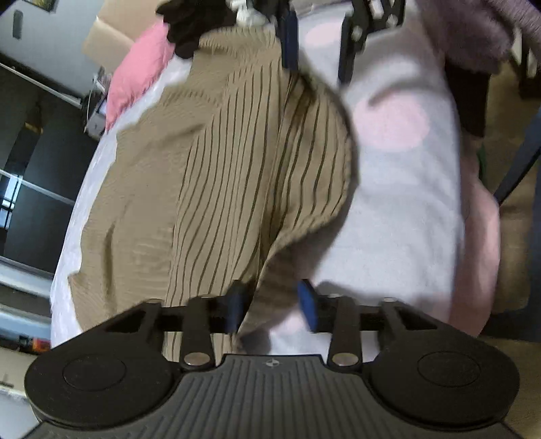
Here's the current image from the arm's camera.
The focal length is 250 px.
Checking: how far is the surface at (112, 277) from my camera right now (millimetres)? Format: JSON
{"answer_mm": 406}
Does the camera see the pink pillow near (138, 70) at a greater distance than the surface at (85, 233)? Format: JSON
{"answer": true}
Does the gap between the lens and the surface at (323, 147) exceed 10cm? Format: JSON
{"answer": true}
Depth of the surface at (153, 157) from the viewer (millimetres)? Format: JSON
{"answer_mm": 442}
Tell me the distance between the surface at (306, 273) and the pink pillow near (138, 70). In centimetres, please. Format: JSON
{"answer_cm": 103.6}
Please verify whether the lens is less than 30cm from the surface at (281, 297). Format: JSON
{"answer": true}
